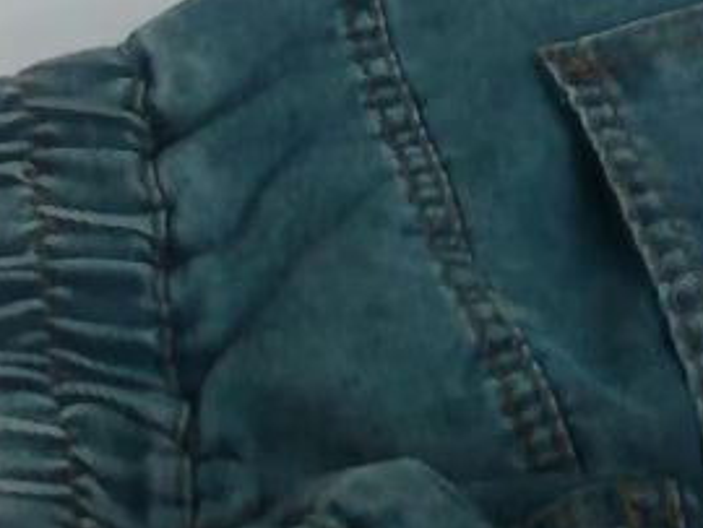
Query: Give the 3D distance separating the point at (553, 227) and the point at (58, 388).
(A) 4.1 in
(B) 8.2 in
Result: (A) 4.1 in
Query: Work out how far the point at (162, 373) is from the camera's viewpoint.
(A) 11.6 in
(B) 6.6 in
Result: (A) 11.6 in
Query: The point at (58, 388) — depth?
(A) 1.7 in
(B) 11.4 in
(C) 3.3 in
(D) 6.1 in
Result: (B) 11.4 in
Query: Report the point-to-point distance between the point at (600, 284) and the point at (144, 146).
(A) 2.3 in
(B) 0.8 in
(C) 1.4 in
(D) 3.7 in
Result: (D) 3.7 in
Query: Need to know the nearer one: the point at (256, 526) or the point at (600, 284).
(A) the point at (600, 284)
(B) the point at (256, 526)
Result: (B) the point at (256, 526)
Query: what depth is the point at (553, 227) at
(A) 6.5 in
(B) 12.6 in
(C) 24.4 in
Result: (B) 12.6 in
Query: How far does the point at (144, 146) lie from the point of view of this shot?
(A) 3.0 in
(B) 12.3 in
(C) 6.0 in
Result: (B) 12.3 in
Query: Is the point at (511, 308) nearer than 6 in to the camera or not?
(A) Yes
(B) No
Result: (B) No
